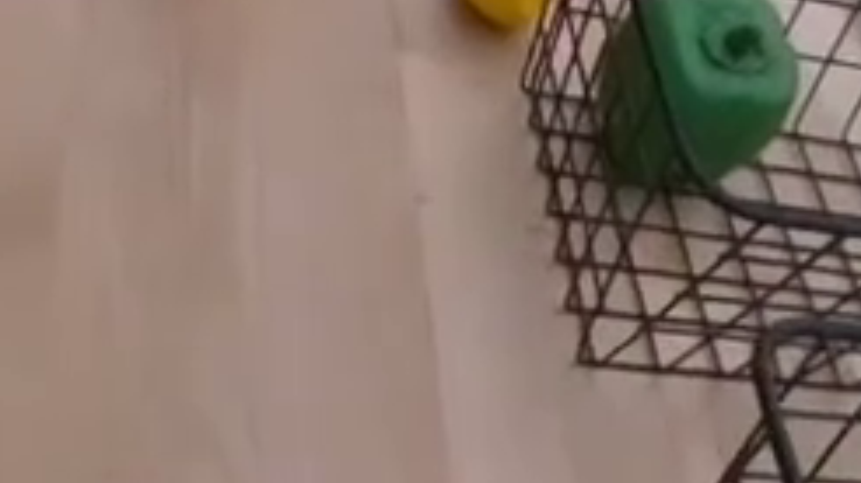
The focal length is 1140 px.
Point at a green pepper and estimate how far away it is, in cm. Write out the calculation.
Position in the image: (698, 78)
Edge pixels: (600, 82), (799, 82)
Span in pixels = 799 − 600 = 199 px
Actual span ≈ 8.3 cm
Distance = focal length × actual span ÷ span in pixels = 1140 × 8.3 ÷ 199 = 47.5 cm
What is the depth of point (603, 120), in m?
0.513
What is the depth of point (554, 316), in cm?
45.1
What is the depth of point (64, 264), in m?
0.401
